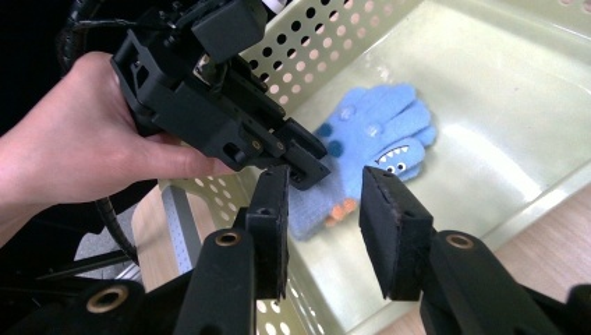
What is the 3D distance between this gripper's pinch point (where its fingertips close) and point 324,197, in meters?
0.106

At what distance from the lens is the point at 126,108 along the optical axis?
0.532 ft

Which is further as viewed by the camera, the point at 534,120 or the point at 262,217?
the point at 534,120

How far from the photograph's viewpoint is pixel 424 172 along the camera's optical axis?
0.213 metres

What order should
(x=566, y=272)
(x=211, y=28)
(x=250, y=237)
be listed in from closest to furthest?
(x=250, y=237) → (x=211, y=28) → (x=566, y=272)

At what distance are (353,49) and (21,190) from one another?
0.855 feet

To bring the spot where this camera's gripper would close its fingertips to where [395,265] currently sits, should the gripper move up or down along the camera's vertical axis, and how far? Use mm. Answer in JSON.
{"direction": "down", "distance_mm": 18}

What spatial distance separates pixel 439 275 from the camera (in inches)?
2.46

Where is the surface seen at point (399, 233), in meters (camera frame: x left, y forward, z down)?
(-0.025, 0.072, 0.016)

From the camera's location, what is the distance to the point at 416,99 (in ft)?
0.752

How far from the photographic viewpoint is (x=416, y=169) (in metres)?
0.208

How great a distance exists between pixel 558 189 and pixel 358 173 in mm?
118

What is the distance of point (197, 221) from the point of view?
0.992ft

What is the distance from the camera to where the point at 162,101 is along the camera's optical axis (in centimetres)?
14.0

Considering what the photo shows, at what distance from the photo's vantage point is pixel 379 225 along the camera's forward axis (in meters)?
0.085

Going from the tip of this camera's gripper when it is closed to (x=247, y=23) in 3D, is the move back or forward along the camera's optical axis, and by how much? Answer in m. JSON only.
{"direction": "forward", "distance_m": 0.023}

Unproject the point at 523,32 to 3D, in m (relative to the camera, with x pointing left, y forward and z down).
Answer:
(-0.166, 0.218, -0.098)

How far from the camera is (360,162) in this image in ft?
0.708

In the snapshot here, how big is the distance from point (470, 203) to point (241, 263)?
0.177 metres

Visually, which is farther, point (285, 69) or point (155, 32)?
point (285, 69)

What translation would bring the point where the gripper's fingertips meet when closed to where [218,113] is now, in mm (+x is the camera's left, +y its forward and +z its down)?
(46, 35, -33)

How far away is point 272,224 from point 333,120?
7.06 inches

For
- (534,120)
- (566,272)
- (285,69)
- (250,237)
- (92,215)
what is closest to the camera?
(250,237)

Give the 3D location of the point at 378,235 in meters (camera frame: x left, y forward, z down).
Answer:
(-0.024, 0.086, 0.019)

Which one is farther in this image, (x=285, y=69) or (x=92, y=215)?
(x=92, y=215)

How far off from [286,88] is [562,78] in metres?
0.199

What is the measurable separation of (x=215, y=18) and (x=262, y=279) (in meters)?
0.113
